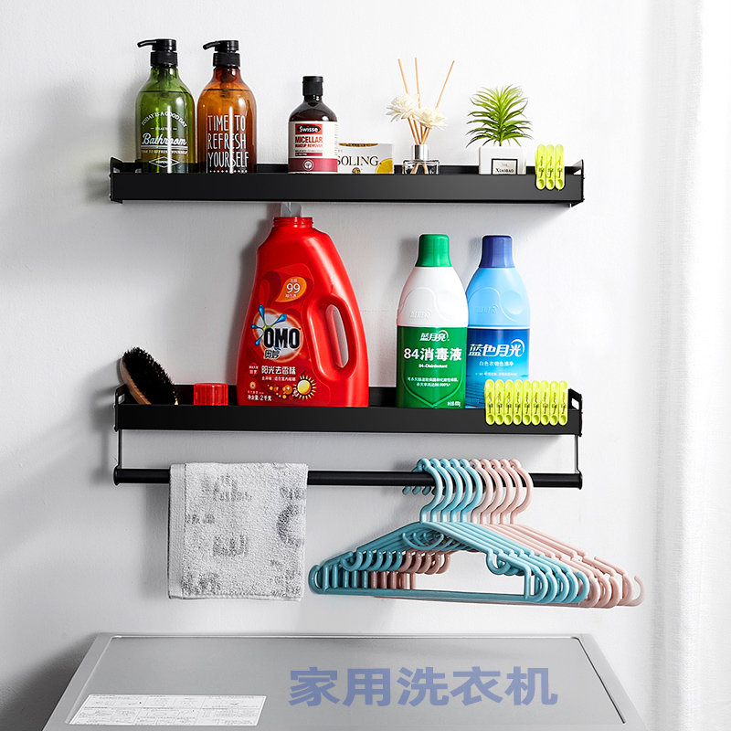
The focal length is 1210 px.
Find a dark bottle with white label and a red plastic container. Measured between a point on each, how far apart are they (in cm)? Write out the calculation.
Dark bottle with white label: at (164, 114), depth ≈ 154.6 cm
Red plastic container: at (301, 325), depth ≈ 159.9 cm
Offset in the image plane ≈ 31.8 cm
Depth offset = 159.9 - 154.6 = 5.3 cm
Total distance = √(offset in the image plane² + depth offset²) = √(31.8² + 5.3²) = 32.2 cm
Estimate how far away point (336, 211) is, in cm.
167.6
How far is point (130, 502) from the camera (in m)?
1.710
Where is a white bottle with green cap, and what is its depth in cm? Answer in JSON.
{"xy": [432, 331], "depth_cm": 158.2}
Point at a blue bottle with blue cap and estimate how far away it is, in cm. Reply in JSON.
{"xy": [496, 322], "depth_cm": 160.9}
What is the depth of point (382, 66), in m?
1.656
